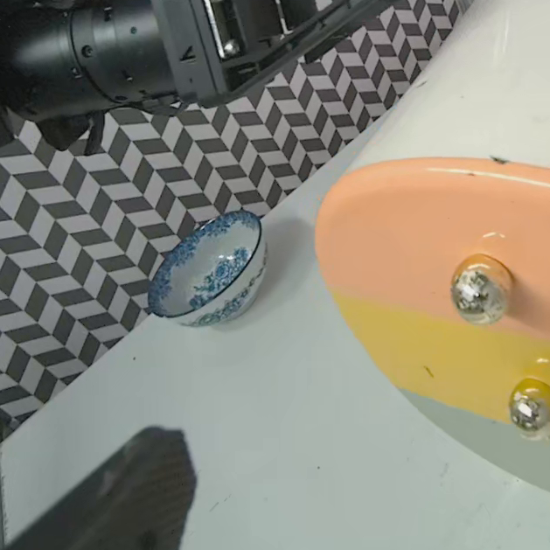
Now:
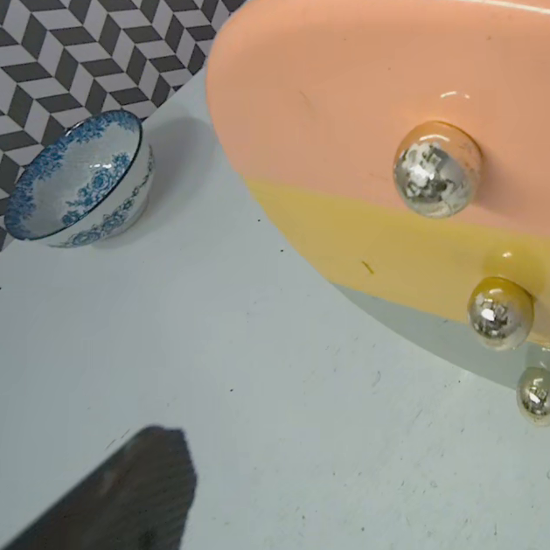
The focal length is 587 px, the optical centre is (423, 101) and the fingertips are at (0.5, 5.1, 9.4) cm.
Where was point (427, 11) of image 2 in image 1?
[472, 183]
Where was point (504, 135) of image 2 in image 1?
[528, 265]
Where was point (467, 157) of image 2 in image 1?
[502, 281]
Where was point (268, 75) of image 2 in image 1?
[361, 221]
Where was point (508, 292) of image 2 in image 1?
[541, 391]
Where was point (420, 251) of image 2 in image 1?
[470, 356]
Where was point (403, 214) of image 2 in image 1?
[457, 323]
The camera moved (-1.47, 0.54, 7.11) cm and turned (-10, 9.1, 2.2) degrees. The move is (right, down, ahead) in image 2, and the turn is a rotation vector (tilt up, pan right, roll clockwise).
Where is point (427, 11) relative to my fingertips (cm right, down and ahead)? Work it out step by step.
In image 1: (472, 183)
Lens distortion: small, but non-square pixels can throw off triangulation
Depth by eye ≈ 12.1 cm
Right of the camera ≈ 0.1 cm
Down from the camera ≈ -1.7 cm
Offset = (right, down, depth) - fingertips = (0.1, -1.7, 12.1) - (0.5, 5.1, 9.4) = (-0.4, -6.8, 2.7) cm
Would closing now pinch that exact spot? no
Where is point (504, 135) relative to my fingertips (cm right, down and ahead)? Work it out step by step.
In image 1: (528, 265)
Lens distortion: small
With the camera's turn undone = (528, 265) rotated by (10, -9.1, -2.2) degrees = (436, 155)
Shift in x = 436 - 504 = -68 px
Pixels from centre = 436 - 423 = 13 px
Depth = (focal length · move right - pixels from centre · move ahead) / shift = (587 · (-1.47) - 13 · 7.11) / (-68) = (-862.89 - 92.43) / (-68) = -955.32 / (-68) = 14.0 cm
Right of the camera = (x - centre x) · depth / focal length = (504 - 423) · 14.0 / 587 = 1.9 cm
Down from the camera = (y - centre y) · depth / focal length = (135 - 101) · 14.0 / 587 = 0.8 cm
Offset = (right, down, depth) - fingertips = (1.9, 0.8, 14.0) - (0.5, 5.1, 9.4) = (1.4, -4.3, 4.6) cm
Would closing now pinch that exact spot? no
